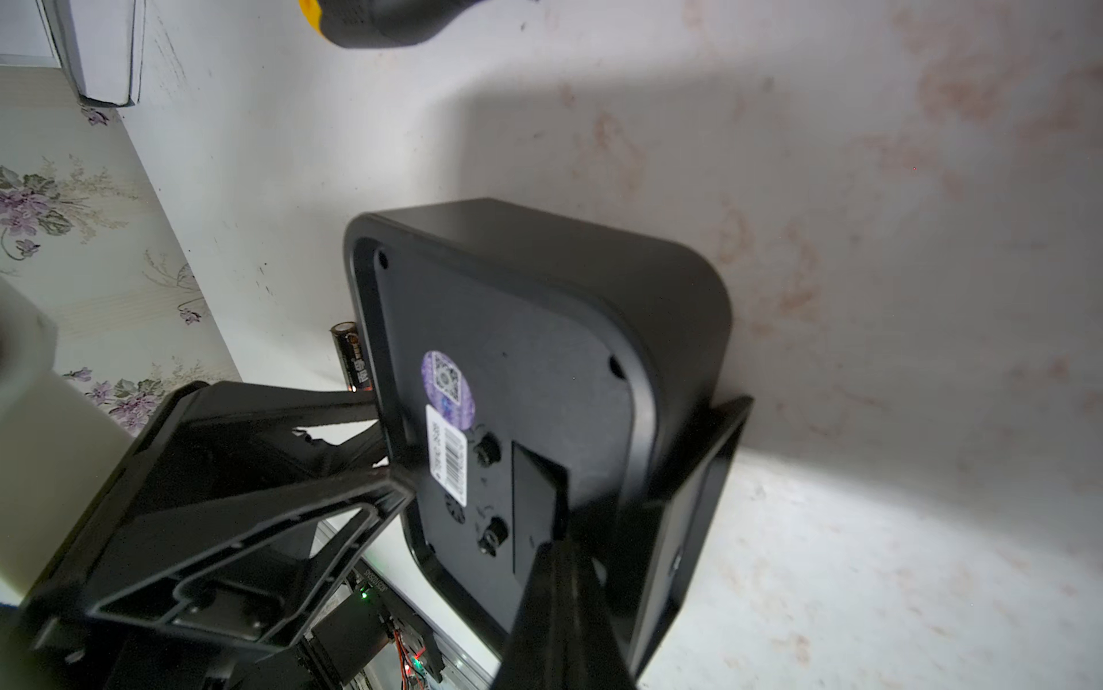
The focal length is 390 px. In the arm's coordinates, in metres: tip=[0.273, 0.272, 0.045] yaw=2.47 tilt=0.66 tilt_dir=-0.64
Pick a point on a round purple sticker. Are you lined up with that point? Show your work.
Round purple sticker: pixel (442, 377)
Going straight down, the gripper lands at: (635, 463)
Gap right in the image ≈ -0.040 m
Gap up in the image ≈ 0.034 m
Image right, in the arm's axes = (cos(yaw), sin(yaw)) = (cos(2.47), sin(2.47)) = (-0.783, 0.622)
Image up, in the arm's axes = (-sin(yaw), cos(yaw)) = (-0.622, -0.783)
Move = gap right × image right + gap up × image up = -0.040 × (-0.783, 0.622) + 0.034 × (-0.622, -0.783) = (0.010, -0.052) m
Goal = tip + move = (0.273, 0.272) + (0.010, -0.052) = (0.283, 0.220) m
Length of the move = √(0.010² + (-0.052)²) = 0.053 m
Lined up (within 0.02 m)? 0.053 ≥ 0.02, so no
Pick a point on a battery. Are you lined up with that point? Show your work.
Battery: pixel (346, 338)
Going straight down, the gripper lands at: (635, 463)
Gap right in the image ≈ -0.166 m
Gap up in the image ≈ -0.007 m, ignoring height (the point only appears above the landing spot because of the viewpoint)
Image right, in the arm's axes = (cos(yaw), sin(yaw)) = (cos(2.47), sin(2.47)) = (-0.783, 0.622)
Image up, in the arm's axes = (-sin(yaw), cos(yaw)) = (-0.622, -0.783)
Move = gap right × image right + gap up × image up = -0.166 × (-0.783, 0.622) + (-0.007) × (-0.622, -0.783) = (0.134, -0.098) m
Goal = tip + move = (0.273, 0.272) + (0.134, -0.098) = (0.407, 0.174) m
Length of the move = √(0.134² + (-0.098)²) = 0.166 m
Lined up (within 0.02 m)? 0.166 ≥ 0.02, so no
